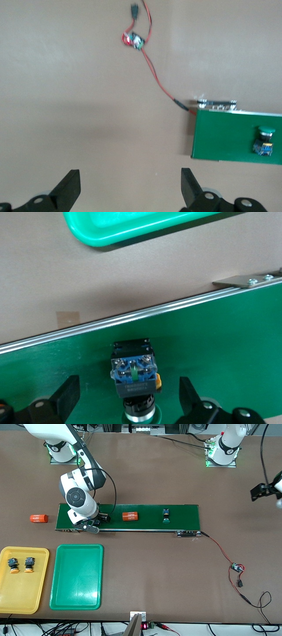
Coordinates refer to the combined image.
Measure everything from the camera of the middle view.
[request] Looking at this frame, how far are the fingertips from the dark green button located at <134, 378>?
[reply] Approx. 3.6 centimeters.
